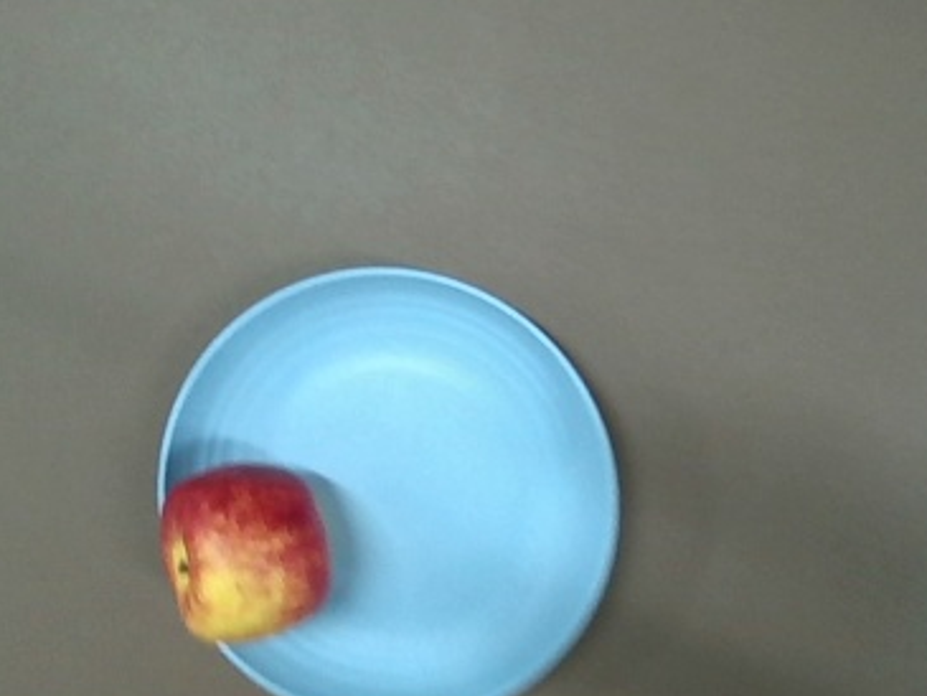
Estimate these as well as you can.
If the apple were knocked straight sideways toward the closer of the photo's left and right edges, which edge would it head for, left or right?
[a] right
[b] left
b
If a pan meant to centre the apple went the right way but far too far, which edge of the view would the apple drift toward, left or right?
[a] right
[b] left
a
